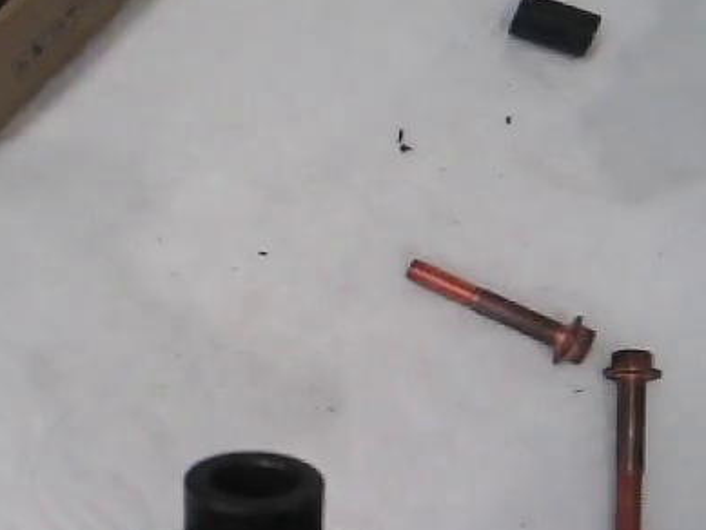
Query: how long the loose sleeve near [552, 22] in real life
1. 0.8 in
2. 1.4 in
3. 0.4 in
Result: 2.
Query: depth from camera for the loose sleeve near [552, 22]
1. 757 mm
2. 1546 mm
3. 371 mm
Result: 3.
